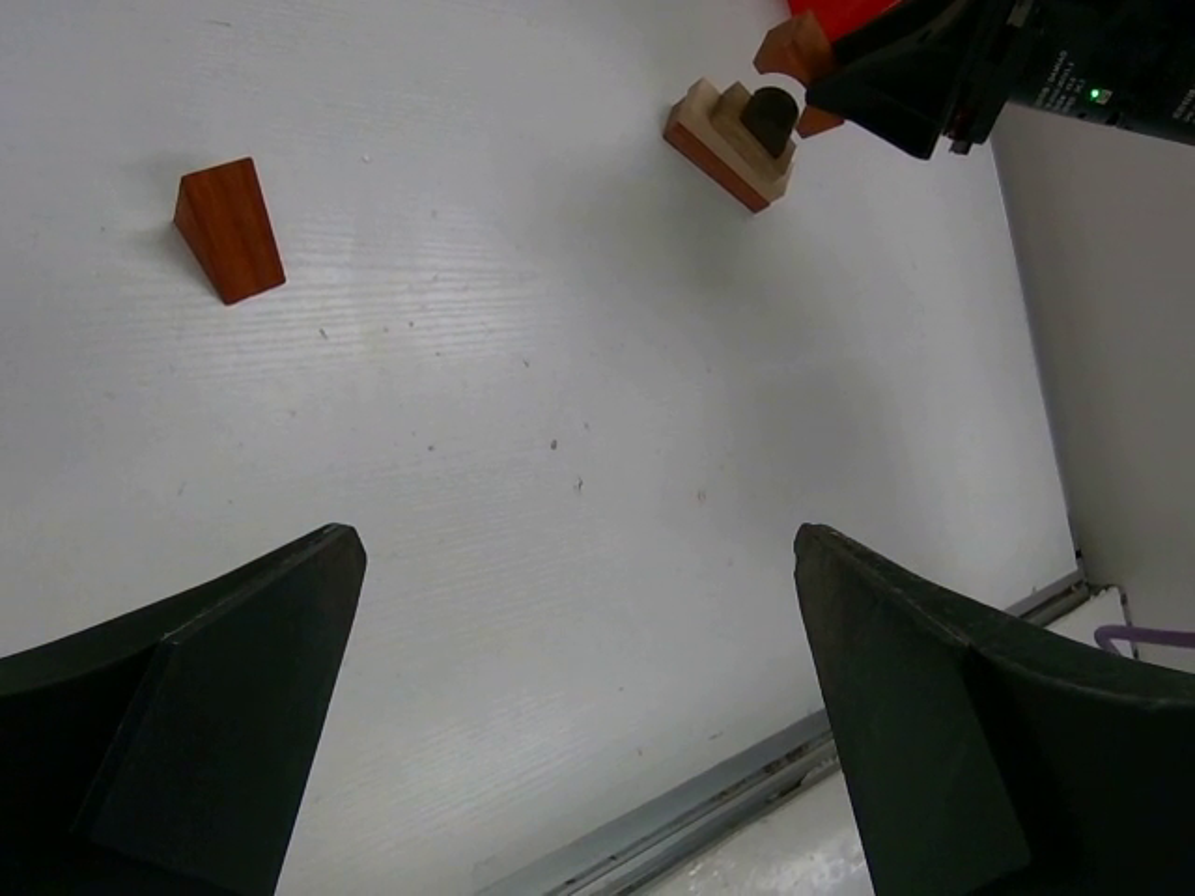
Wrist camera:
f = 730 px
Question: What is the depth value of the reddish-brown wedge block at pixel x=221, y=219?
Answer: 291 mm

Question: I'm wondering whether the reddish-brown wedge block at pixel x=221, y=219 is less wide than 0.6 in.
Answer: no

